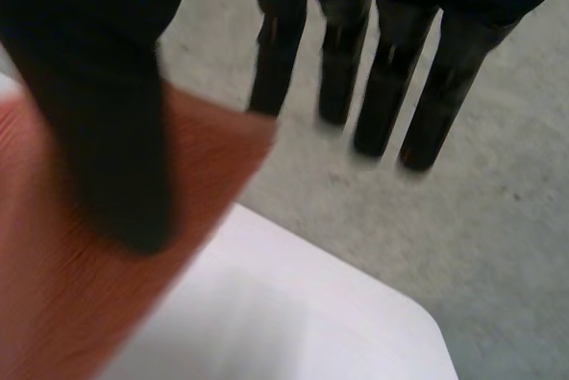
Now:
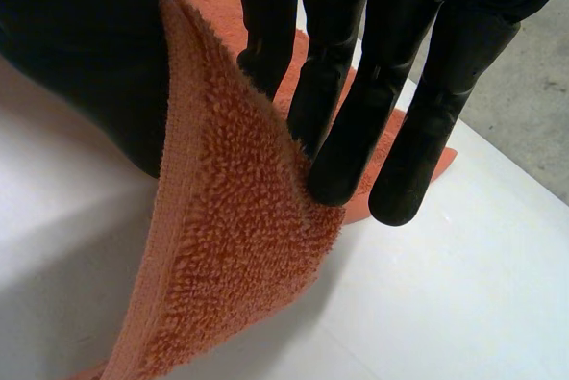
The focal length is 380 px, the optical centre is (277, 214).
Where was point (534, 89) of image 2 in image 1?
[323, 184]
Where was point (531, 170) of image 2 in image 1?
[344, 256]
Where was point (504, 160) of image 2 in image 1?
[315, 254]
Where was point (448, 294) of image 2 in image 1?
out of view
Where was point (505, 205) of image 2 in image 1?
[296, 329]
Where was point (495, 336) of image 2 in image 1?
out of view
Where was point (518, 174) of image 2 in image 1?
[329, 267]
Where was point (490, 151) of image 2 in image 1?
[299, 249]
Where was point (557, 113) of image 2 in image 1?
[348, 202]
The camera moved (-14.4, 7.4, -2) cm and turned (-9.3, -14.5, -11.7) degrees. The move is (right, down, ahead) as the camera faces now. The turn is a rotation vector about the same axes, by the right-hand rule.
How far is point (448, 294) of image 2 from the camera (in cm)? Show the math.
Same point in image 1: out of view, so can't triangulate
Estimated depth ≈ 22.9 cm
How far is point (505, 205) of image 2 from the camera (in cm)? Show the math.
Same point in image 1: (296, 329)
Lens distortion: small
Without the rotation = (296, 329) rotated by (9.3, 14.5, 11.7) degrees = (375, 279)
Shift in x = 375 − 505 = -130 px
Pixels from centre = 375 − 277 = 98 px
Depth = (focal length × move right − pixels from centre × move ahead) ÷ shift = (380 × (-14.4) − 98 × (-2)) ÷ (-130) = (-5472 − (-196)) ÷ (-130) = -5276 ÷ (-130) = 40.6 cm
